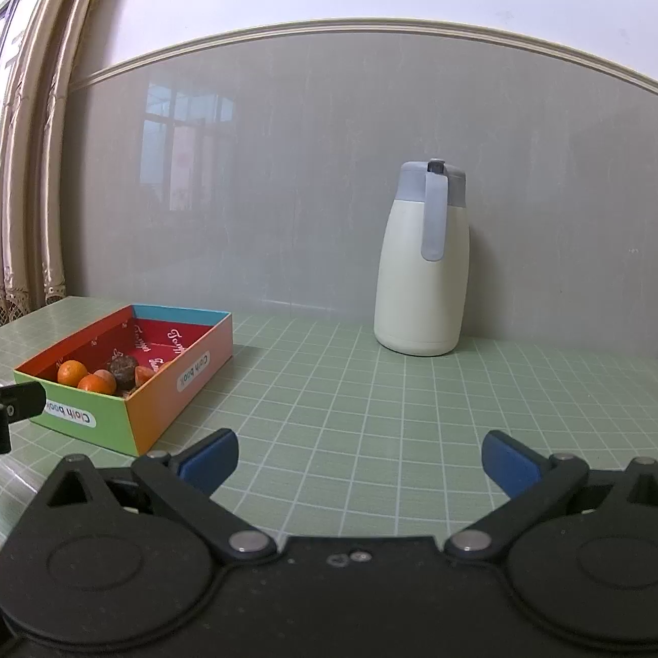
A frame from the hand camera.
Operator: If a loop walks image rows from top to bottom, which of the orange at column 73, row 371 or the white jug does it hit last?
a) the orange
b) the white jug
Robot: a) the orange
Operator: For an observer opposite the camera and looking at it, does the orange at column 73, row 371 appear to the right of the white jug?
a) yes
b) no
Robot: a) yes
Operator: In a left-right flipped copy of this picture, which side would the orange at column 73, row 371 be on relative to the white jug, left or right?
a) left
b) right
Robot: b) right
